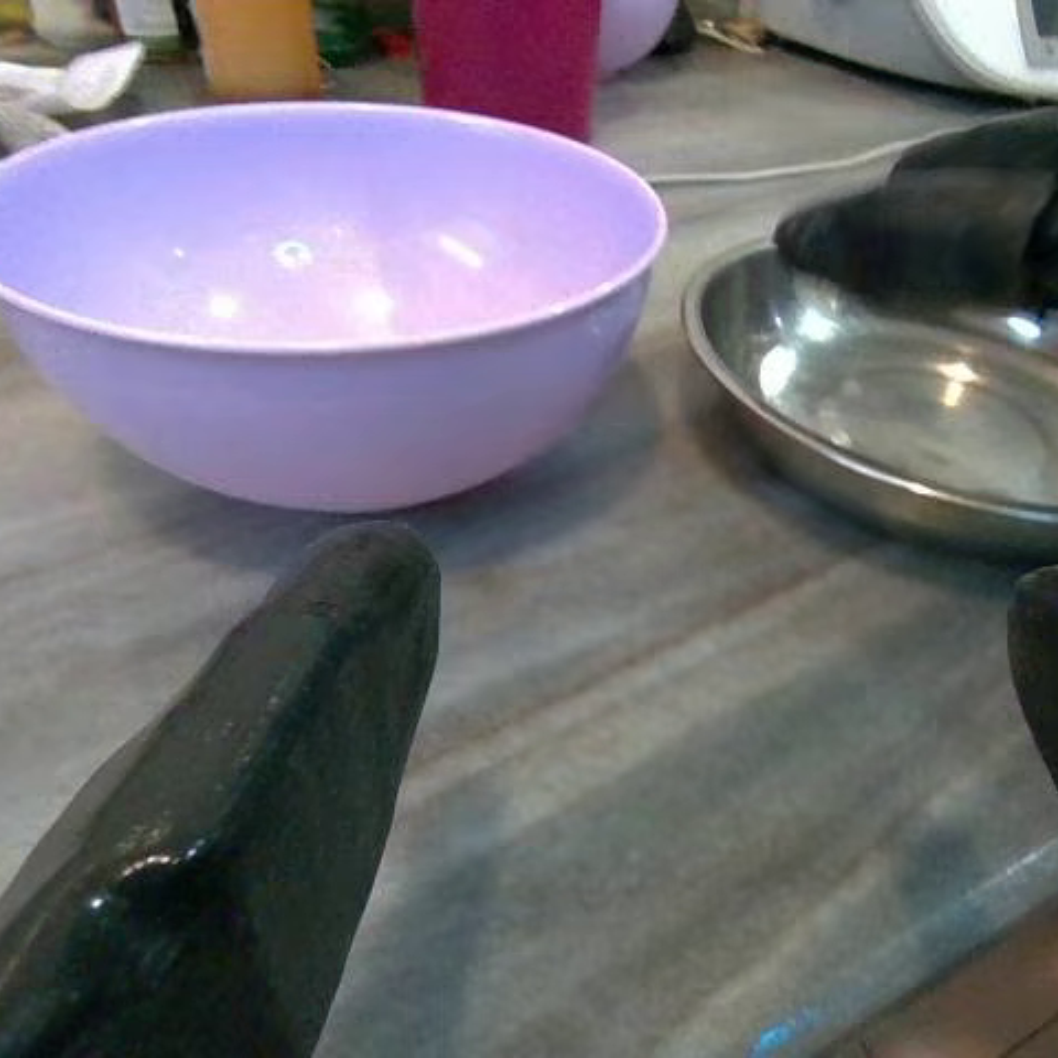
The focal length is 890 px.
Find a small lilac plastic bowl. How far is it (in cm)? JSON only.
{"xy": [325, 307], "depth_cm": 24.5}
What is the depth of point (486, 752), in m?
0.158
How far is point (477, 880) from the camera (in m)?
0.140
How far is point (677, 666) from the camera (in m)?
0.178
